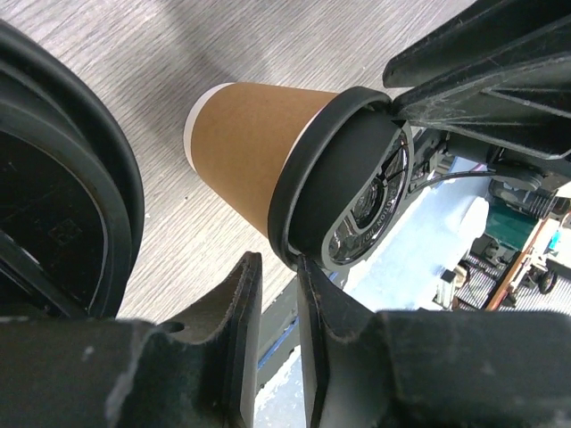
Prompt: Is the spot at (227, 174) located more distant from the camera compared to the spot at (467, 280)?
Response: no

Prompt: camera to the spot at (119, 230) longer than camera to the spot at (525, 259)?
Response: no

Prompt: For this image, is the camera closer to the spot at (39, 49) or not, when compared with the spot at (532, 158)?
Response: yes

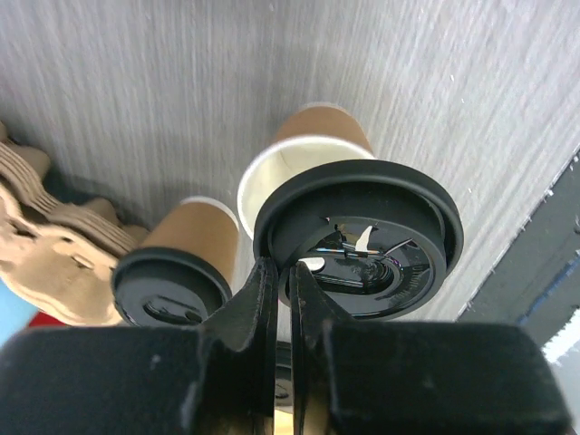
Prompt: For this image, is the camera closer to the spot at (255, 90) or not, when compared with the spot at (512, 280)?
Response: yes

